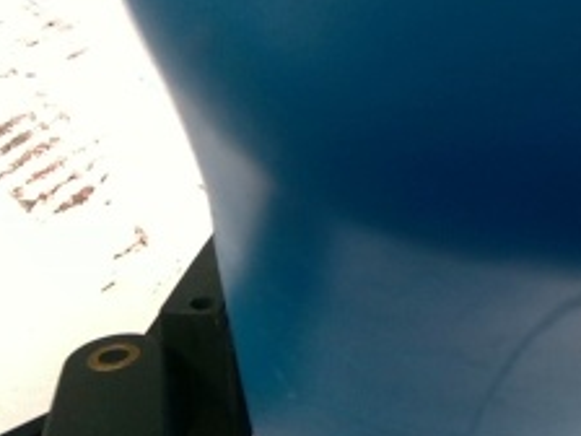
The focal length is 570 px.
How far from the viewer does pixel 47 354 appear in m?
0.186

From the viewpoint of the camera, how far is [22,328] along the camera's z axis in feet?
0.630

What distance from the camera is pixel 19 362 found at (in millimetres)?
185

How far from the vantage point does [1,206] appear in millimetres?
226

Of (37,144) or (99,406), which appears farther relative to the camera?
(37,144)

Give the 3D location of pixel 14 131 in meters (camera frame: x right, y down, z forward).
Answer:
(-0.115, -0.037, 0.252)

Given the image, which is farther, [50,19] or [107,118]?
[50,19]

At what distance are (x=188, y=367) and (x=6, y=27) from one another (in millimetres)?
281

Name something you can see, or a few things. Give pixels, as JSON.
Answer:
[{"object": "bottle", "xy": [460, 234]}]

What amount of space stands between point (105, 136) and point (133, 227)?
53 millimetres

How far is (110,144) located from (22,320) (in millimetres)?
83

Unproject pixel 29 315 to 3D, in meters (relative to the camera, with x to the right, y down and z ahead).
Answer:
(-0.084, 0.032, 0.195)

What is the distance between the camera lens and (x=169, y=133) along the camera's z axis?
9.76 inches

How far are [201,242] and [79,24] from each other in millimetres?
160

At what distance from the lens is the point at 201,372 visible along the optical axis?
0.080m

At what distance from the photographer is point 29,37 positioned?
29.6 cm

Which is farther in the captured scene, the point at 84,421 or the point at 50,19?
the point at 50,19

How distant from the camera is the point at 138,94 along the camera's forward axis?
0.265 m
